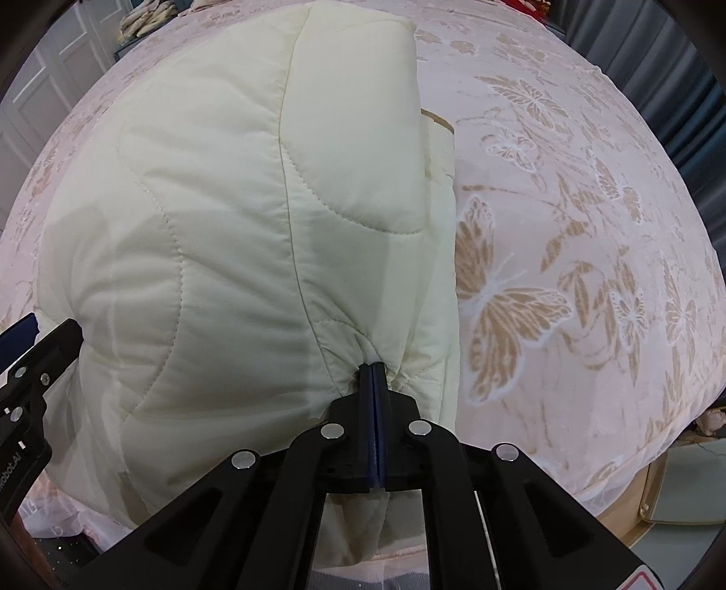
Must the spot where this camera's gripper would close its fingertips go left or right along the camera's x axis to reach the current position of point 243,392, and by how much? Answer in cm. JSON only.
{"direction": "left", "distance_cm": 4.4}

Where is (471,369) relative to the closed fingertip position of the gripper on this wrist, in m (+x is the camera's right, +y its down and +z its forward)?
(0.060, 0.001, 0.022)

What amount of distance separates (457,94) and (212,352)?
33.3cm

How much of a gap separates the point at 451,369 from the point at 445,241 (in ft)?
0.196

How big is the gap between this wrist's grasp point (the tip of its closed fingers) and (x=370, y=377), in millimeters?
28

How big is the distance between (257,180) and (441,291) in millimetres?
88

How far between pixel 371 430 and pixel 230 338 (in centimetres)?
5.4

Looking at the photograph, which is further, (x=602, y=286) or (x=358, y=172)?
(x=602, y=286)

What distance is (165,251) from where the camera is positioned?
0.072m

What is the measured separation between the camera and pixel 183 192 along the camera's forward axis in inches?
2.85

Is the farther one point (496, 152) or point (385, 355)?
point (496, 152)

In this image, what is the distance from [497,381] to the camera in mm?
149

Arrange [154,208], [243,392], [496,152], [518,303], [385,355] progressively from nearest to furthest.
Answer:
[154,208], [243,392], [385,355], [518,303], [496,152]

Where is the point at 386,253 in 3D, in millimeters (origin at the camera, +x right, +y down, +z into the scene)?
(8, -20, 106)

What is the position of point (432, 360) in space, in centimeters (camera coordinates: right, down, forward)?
(2.9, 2.4, 11.7)

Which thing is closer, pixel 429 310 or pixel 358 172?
pixel 358 172

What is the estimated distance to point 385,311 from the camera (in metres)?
0.109

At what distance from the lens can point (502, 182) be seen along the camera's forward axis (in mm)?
195

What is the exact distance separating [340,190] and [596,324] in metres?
0.205

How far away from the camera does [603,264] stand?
177 mm

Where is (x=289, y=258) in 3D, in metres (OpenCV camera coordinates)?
(-0.025, -0.015, 0.091)

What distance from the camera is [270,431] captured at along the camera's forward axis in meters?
0.094

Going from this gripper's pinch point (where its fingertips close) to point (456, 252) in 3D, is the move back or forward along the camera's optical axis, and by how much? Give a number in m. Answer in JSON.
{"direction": "forward", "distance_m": 0.044}

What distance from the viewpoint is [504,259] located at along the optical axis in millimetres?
173

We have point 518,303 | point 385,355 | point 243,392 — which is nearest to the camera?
point 243,392

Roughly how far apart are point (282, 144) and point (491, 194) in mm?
169

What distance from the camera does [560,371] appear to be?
0.150 meters
